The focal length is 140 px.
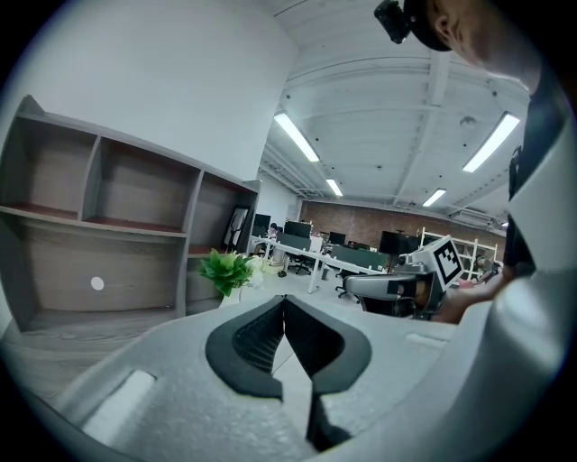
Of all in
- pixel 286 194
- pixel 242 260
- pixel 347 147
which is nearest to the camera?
pixel 242 260

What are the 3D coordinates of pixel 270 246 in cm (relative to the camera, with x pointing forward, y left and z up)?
(329.7, 38.4, -44.4)

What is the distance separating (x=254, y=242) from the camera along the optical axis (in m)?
4.043

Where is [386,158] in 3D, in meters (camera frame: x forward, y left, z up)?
(2.168, -1.978, 1.398)

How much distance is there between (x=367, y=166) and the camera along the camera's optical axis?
2686 mm

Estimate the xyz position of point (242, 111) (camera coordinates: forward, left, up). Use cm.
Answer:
(54.4, 22.5, 59.3)

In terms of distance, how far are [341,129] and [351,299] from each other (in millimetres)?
3071

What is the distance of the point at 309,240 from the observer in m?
2.615

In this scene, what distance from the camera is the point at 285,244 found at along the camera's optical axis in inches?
110.99

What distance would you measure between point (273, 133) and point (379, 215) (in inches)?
168.99

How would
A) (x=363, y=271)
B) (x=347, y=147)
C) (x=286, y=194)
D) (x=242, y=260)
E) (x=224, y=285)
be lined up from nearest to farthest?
(x=224, y=285) < (x=242, y=260) < (x=363, y=271) < (x=347, y=147) < (x=286, y=194)

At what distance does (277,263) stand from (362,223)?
3.452 meters

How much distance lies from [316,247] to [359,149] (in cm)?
209.0

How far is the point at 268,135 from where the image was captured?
2.413 metres

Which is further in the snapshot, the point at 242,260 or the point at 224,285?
the point at 242,260

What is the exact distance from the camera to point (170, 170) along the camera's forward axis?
373mm

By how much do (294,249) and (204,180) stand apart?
2237 mm

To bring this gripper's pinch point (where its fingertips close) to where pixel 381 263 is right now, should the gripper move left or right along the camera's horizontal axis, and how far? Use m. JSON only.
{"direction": "right", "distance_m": 1.501}

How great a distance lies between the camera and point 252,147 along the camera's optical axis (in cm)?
65.9

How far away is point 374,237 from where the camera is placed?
14.160 feet

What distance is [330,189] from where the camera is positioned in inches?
182.16

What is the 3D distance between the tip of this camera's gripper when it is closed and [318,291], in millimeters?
2814

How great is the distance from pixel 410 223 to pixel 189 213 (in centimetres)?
566.2

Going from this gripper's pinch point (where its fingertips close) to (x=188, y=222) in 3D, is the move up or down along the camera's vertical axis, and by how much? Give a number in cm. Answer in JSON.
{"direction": "up", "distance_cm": 7.2}

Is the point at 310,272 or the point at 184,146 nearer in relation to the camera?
the point at 184,146

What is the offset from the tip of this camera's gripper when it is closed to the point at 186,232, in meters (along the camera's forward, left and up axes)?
(0.256, 0.319, 0.042)
